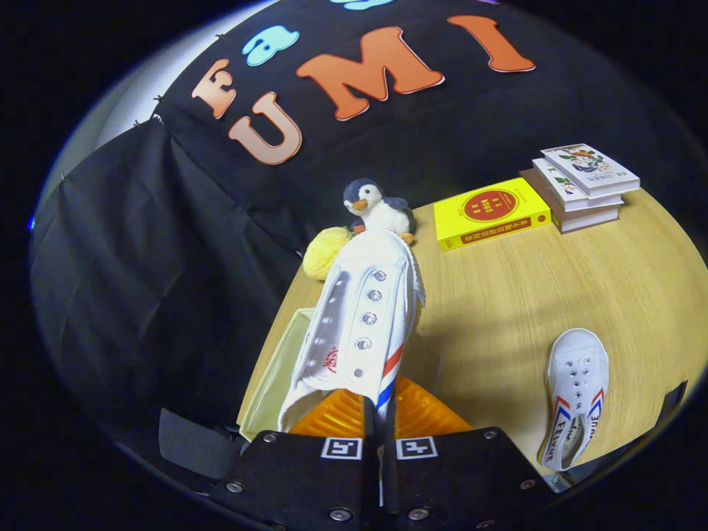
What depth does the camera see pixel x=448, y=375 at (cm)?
The estimated depth of pixel x=448, y=375 from the camera is 31.8 cm.
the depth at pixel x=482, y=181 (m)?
Looking through the camera, pixel x=482, y=181 is about 0.689 m away.
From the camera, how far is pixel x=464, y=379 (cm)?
Pixel x=464, y=379 lies at roughly 29.6 cm from the camera.
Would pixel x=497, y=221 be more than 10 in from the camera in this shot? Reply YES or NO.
YES.
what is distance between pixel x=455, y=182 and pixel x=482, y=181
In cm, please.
Measured point to point, pixel x=455, y=182 and pixel x=482, y=181 are 9.6 cm apart.
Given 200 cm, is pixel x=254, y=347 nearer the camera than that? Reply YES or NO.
YES.
